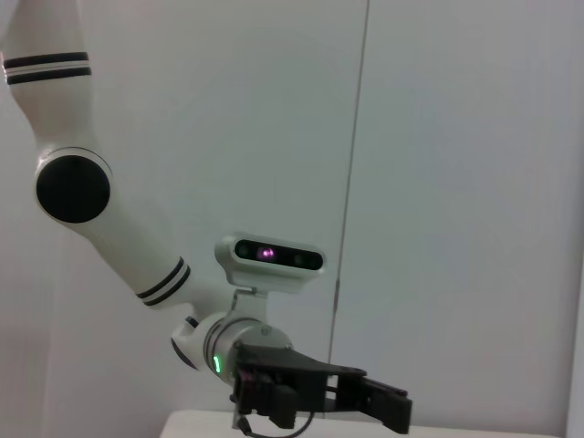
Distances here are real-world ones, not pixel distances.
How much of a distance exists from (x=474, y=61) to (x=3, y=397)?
1.37 meters

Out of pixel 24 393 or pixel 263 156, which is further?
pixel 24 393

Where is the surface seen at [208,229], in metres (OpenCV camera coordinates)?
(-0.125, 0.011, 0.769)

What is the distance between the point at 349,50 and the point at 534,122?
0.29 meters

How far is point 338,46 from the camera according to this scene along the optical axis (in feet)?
2.55

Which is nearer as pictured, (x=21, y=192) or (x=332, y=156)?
(x=332, y=156)

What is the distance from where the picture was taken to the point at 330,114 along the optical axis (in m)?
0.78

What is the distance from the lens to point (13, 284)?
1.37 metres

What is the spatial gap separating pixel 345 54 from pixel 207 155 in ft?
0.79

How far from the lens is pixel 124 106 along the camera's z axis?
74.9cm

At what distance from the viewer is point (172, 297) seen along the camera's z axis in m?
0.54

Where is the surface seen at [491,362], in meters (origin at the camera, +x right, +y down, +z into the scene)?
(0.287, 0.210, 0.827)

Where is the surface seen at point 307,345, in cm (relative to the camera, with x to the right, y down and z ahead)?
(1.3, 17.9, 79.7)

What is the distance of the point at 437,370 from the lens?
0.82 m

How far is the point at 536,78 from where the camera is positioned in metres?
0.81

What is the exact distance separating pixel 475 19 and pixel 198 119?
1.378 ft

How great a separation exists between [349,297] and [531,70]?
0.42 m

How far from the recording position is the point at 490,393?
83.1 cm

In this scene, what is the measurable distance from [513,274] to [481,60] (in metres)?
0.32

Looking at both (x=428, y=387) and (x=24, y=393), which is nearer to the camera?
(x=428, y=387)

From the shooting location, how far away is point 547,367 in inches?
32.83
